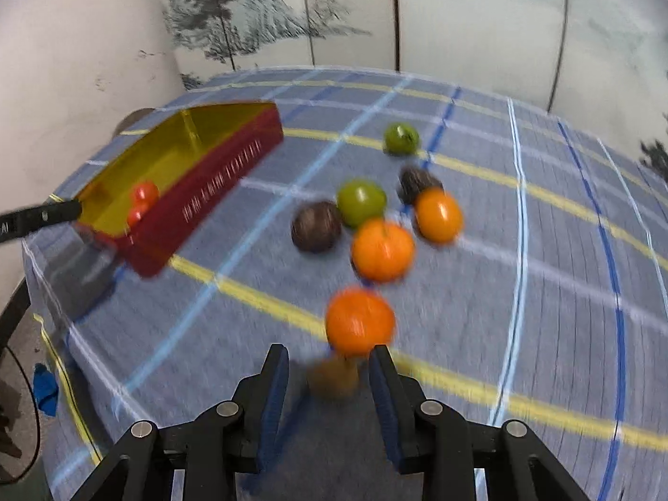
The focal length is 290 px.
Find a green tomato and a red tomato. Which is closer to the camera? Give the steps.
Green tomato: pixel (362, 200), depth ≈ 19.8 cm
Red tomato: pixel (145, 191), depth ≈ 25.5 cm
Depths: 19.8 < 25.5
Closer: green tomato
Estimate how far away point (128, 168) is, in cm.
29.9
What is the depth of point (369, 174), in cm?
26.5
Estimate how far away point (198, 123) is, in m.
0.356
